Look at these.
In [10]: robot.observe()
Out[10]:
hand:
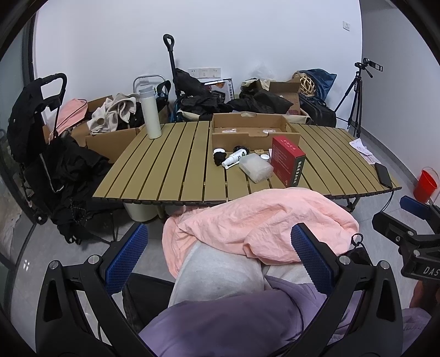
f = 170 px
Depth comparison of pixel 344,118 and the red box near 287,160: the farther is pixel 344,118.
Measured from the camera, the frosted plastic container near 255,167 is 44.1 cm away.
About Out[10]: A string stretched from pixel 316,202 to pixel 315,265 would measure 24.1 cm.
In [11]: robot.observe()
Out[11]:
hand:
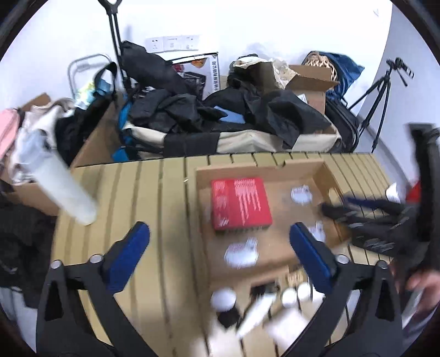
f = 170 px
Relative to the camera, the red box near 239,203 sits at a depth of 30.8 cm.
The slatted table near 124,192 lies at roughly 34.5 cm from the camera.
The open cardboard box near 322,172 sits 36.4 cm from the camera.
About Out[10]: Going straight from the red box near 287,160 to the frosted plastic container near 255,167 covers 8.9 cm.
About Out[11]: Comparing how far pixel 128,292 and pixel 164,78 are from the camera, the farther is pixel 164,78.
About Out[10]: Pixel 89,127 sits 74.6 cm from the camera.
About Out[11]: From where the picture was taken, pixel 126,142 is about 48.1 cm away.
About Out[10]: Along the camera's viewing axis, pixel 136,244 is 8.8 cm out.
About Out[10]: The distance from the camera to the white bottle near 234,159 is 50.3 cm.
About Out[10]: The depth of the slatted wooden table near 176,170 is 49.9 cm.
